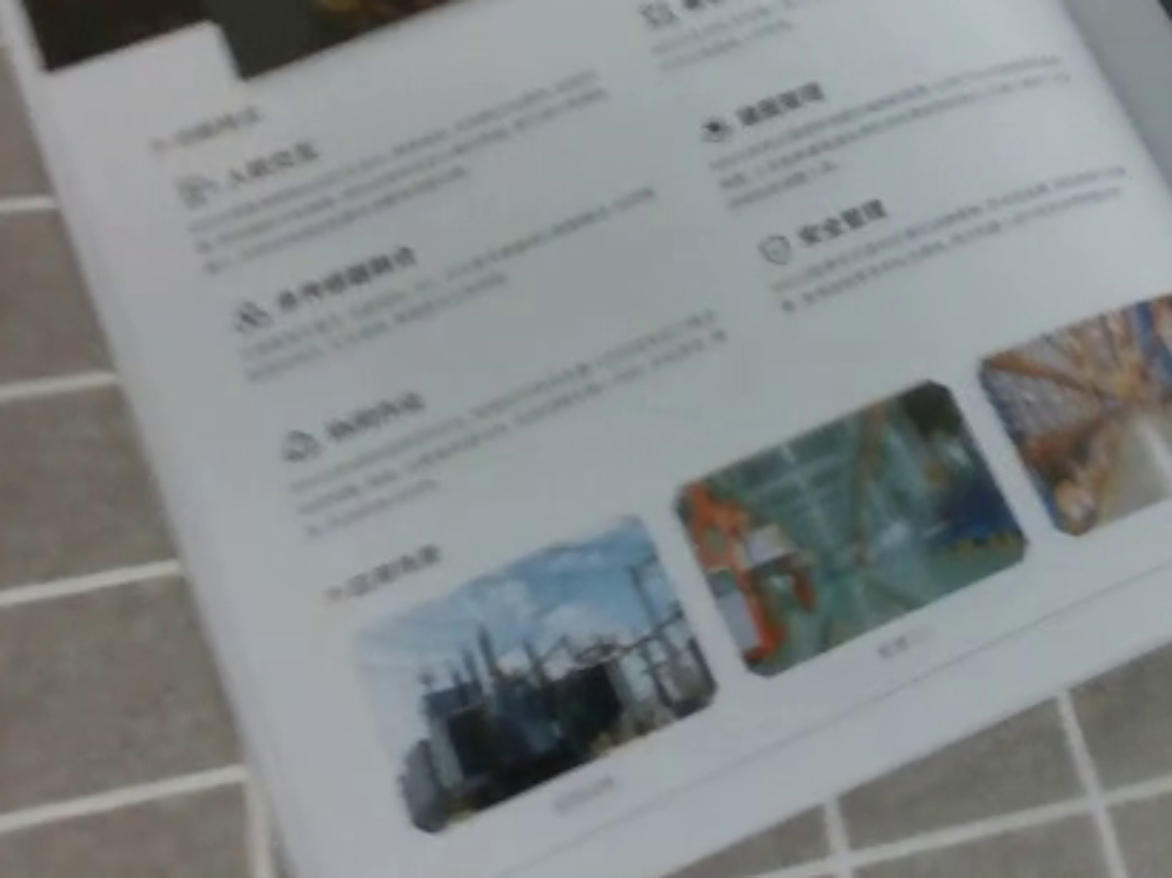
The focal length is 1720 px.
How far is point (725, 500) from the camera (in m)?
0.326
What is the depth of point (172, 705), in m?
0.305
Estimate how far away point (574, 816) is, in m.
0.303
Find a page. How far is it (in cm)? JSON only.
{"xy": [691, 360], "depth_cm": 33.6}
